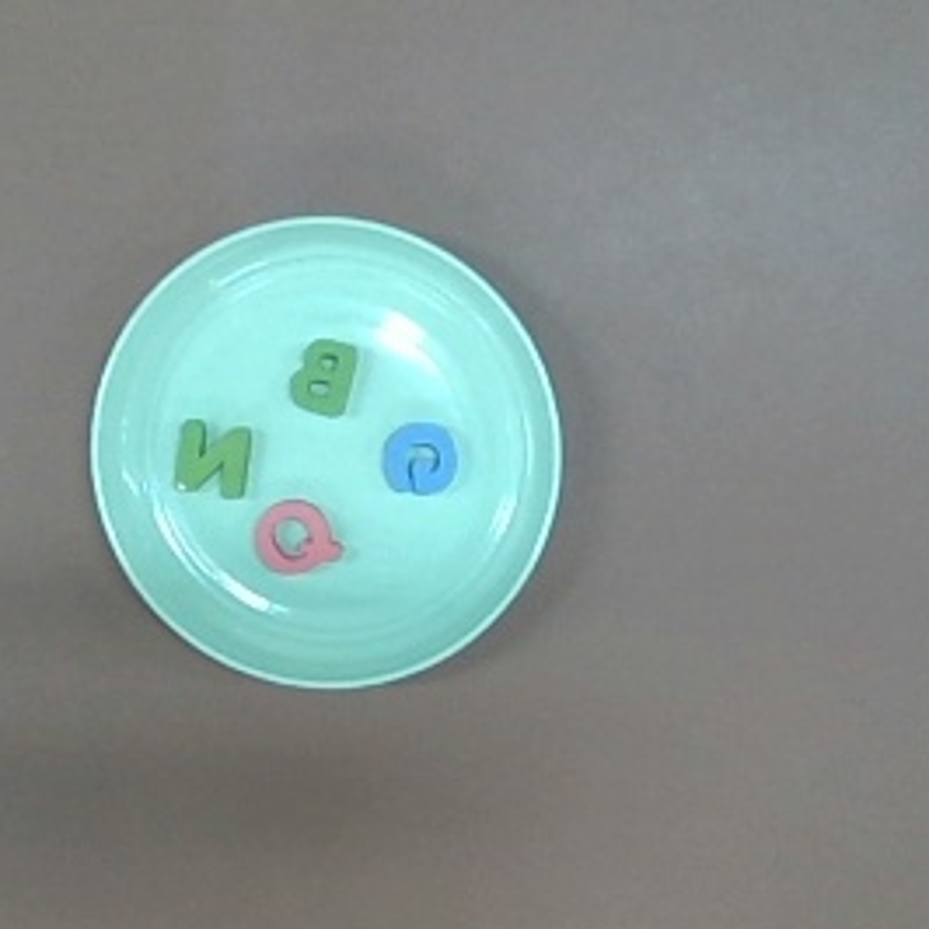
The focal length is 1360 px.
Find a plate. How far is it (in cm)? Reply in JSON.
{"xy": [330, 448], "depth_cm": 59.0}
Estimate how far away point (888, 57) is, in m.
0.562
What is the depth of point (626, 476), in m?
0.593
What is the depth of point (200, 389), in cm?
58.7
